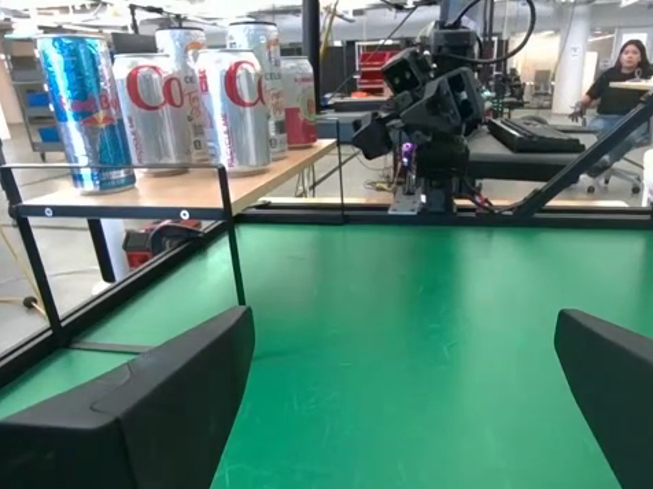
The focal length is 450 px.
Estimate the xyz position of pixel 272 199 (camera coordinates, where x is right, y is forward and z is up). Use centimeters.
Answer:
(-10.0, 85.5, 8.5)

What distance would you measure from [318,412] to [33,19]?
5.994 metres

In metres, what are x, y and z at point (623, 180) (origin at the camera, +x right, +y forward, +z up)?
(2.176, 3.056, 0.474)

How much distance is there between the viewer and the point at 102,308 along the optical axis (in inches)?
20.25

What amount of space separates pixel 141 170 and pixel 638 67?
377.8 centimetres

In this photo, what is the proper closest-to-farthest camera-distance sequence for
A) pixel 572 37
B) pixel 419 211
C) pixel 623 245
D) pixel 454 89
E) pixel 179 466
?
1. pixel 179 466
2. pixel 454 89
3. pixel 623 245
4. pixel 419 211
5. pixel 572 37

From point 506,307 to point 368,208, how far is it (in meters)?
0.376

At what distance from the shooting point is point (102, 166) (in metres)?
0.418

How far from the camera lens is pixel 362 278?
1.822ft

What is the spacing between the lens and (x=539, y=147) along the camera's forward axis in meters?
0.979

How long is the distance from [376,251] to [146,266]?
31.1 centimetres

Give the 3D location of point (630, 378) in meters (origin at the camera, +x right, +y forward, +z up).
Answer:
(0.056, 0.076, -0.025)

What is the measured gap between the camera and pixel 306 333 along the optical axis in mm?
447

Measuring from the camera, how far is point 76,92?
1.297ft

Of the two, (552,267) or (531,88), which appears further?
(531,88)

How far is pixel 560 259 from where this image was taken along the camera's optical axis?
56.5 centimetres

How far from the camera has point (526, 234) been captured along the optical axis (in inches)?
26.03

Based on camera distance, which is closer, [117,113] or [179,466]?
[179,466]

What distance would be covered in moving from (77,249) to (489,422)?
10.650 feet

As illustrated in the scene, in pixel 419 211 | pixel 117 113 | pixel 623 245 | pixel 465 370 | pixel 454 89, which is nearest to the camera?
pixel 465 370

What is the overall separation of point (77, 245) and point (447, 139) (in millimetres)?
3082

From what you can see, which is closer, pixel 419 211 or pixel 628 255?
pixel 628 255

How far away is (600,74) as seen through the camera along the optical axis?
309.4 centimetres
